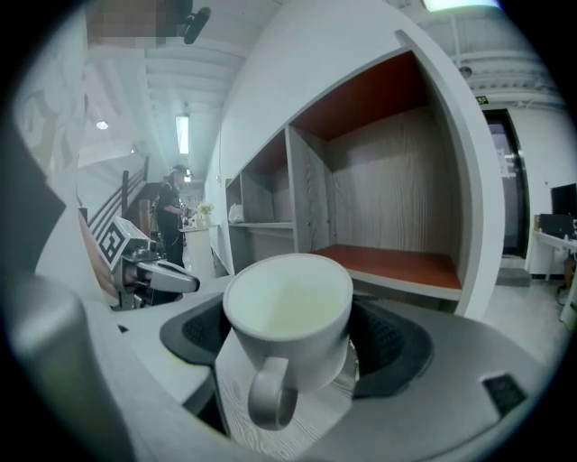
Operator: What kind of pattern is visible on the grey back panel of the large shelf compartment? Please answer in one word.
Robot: Woodgrain
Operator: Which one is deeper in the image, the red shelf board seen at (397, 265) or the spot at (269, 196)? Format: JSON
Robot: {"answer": "spot at (269, 196)"}
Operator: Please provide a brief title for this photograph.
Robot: Gripper View of a Mug Beside Shelving
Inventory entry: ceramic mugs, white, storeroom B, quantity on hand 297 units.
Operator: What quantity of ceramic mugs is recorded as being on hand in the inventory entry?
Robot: The inventory entry records 297 units on hand.
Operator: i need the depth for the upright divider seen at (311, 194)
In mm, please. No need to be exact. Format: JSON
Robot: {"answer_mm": 287}
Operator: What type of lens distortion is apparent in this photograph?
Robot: Wide-angle fisheye distortion
